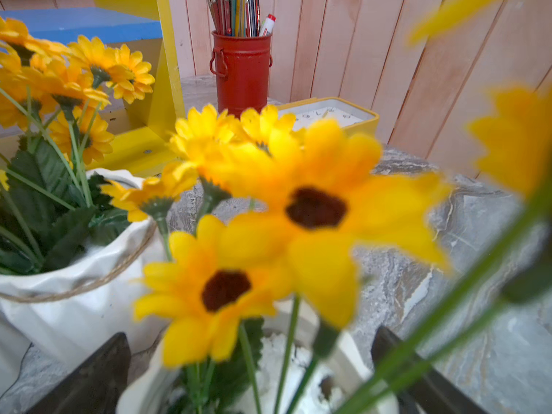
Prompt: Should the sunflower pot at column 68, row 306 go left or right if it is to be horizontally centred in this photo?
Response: right

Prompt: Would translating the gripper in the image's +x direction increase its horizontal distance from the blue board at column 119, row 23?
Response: yes

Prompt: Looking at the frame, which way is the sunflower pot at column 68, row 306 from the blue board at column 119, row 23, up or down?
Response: down

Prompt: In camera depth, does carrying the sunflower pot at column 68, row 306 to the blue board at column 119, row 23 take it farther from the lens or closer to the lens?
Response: farther

